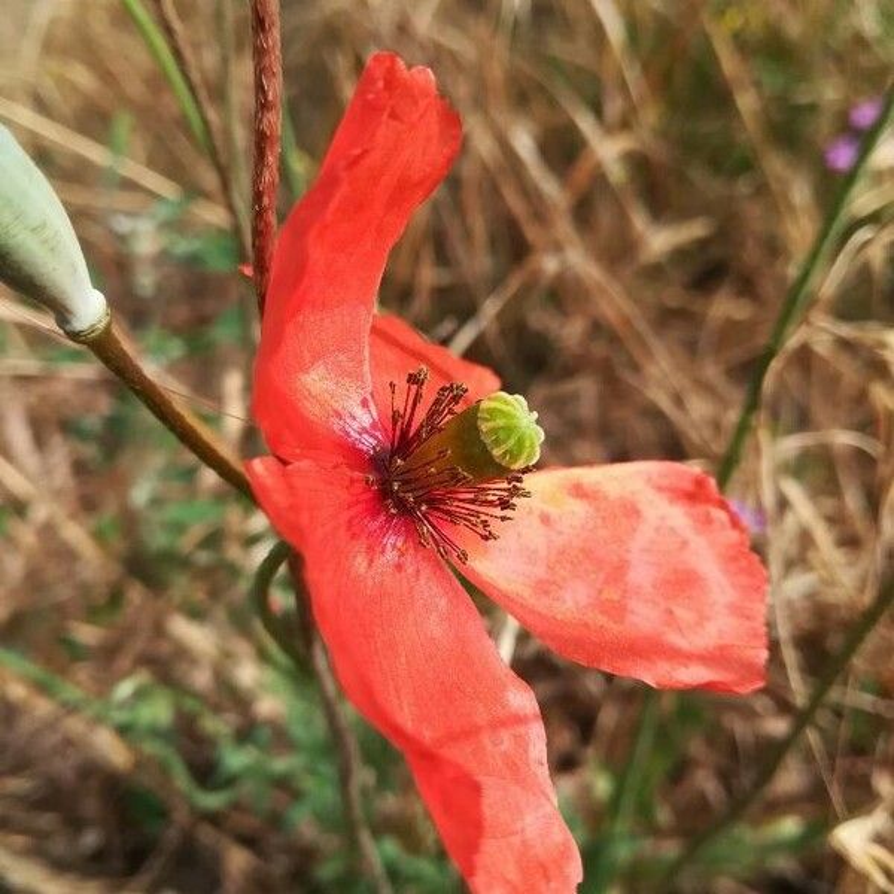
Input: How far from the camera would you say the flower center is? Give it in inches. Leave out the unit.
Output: 5.7
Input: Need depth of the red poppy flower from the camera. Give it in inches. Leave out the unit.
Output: 6.0
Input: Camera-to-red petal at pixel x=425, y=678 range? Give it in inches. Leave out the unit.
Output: 5.4
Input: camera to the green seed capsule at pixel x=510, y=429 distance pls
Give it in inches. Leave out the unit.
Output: 5.6
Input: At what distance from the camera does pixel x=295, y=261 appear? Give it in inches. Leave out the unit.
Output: 5.0
